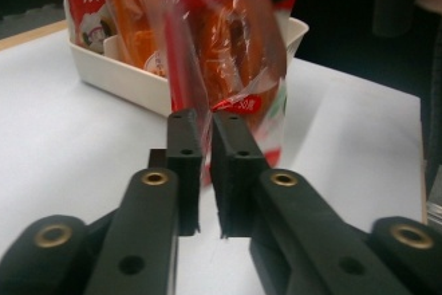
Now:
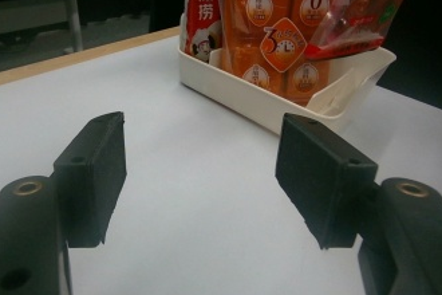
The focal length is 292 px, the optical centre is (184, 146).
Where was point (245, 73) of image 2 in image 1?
[147, 62]
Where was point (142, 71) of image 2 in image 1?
[35, 71]
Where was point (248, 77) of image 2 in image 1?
[151, 66]
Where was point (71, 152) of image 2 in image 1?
on the gripper
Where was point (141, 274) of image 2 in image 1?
out of view
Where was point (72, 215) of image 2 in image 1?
on the gripper
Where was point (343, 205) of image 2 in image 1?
on the gripper
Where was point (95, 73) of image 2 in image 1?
out of view
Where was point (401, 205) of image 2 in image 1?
on the gripper
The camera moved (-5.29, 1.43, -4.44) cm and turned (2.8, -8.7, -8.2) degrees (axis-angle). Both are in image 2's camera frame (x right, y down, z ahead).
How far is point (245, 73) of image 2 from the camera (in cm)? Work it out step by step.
In image 1: (147, 62)
Lens distortion: small
Without the rotation = (147, 62) rotated by (-2.8, 8.7, 8.2) degrees = (203, 76)
Shift in x = 203 - 245 = -42 px
Pixels from centre = 203 - 184 = 19 px
Depth = (focal length · move right - pixels from centre · move ahead) / shift = (292 · (-5.29) - 19 · (-4.44)) / (-42) = (-1544.68 - (-84.36)) / (-42) = -1460.32 / (-42) = 34.8 cm
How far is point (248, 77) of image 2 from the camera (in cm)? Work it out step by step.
In image 1: (151, 66)
Lens distortion: small
Without the rotation = (151, 66) rotated by (-2.8, 8.7, 8.2) degrees = (206, 81)
Shift in x = 206 - 248 = -42 px
Pixels from centre = 206 - 184 = 22 px
Depth = (focal length · move right - pixels from centre · move ahead) / shift = (292 · (-5.29) - 22 · (-4.44)) / (-42) = (-1544.68 - (-97.68)) / (-42) = -1447 / (-42) = 34.5 cm
